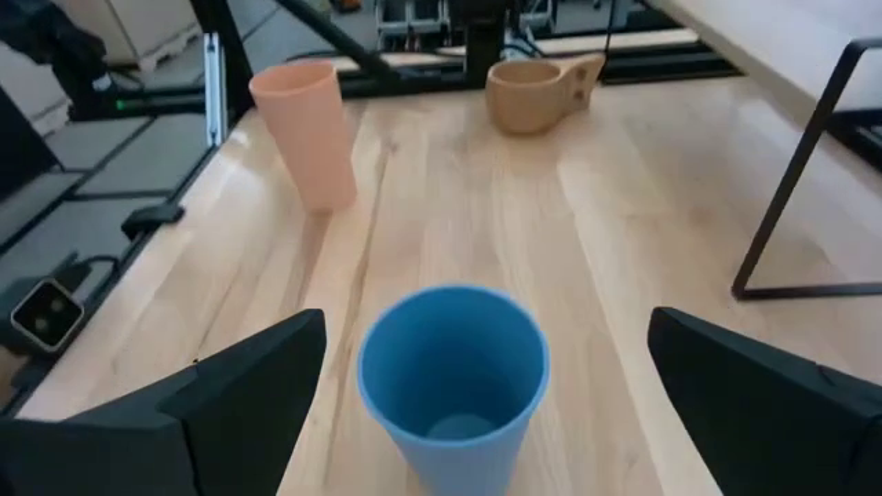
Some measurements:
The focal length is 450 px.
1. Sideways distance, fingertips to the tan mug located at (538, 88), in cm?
Right by 9 centimetres
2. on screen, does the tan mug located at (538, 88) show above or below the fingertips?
Above
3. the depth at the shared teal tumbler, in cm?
24 centimetres
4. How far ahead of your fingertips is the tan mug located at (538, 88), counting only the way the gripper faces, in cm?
43 centimetres
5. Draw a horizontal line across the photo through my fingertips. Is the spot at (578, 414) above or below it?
Below
